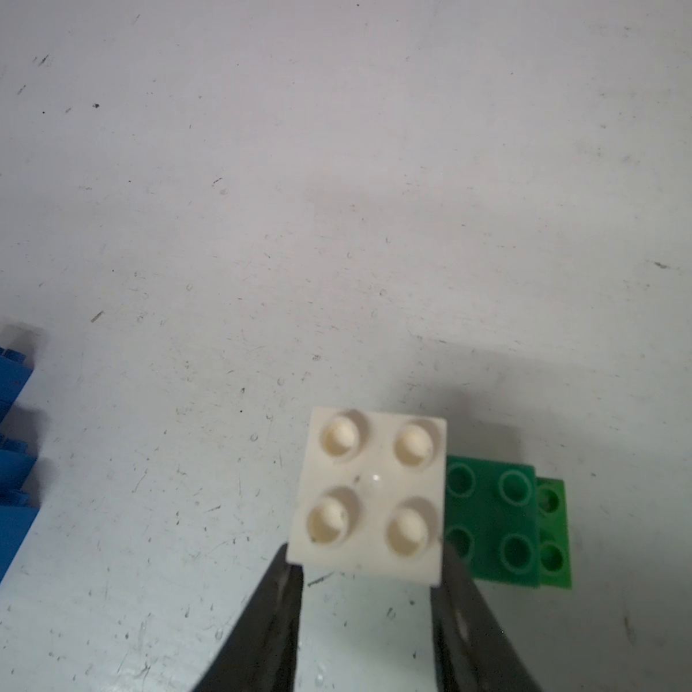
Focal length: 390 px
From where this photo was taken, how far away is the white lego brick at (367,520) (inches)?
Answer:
It's roughly 3 inches from the lens.
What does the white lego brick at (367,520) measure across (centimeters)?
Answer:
Best guess: 3 centimeters.
